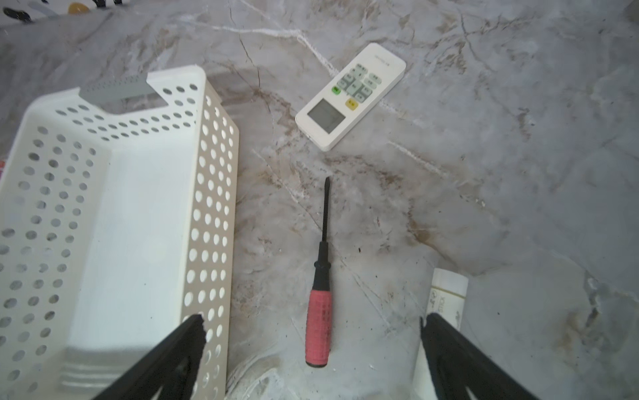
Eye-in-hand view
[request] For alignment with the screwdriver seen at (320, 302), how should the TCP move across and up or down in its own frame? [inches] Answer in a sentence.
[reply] The gripper should go 0.3 inches to the right and 3.0 inches down.
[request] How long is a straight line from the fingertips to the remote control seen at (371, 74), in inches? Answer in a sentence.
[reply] Distance is 9.7 inches.
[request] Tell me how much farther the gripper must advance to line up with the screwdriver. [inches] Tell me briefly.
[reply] Estimated 2.9 inches.
